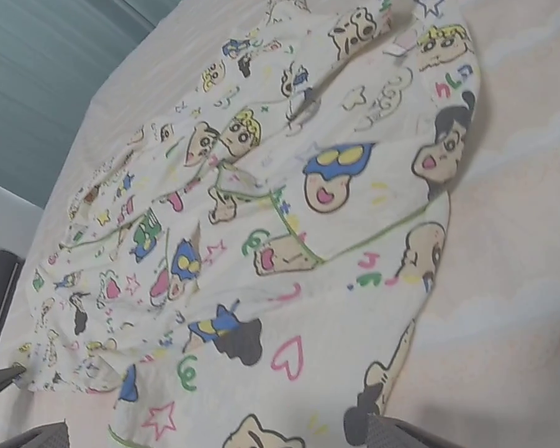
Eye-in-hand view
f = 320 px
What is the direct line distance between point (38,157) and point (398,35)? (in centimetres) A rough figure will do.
Approx. 232 cm.

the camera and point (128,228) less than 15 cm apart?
Nope.

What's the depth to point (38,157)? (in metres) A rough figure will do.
Approx. 1.78 m.

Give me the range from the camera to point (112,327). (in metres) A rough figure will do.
Approx. 0.25 m.

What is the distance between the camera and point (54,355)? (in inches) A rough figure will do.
Approx. 12 in.

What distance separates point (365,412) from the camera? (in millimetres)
Approx. 124 mm.

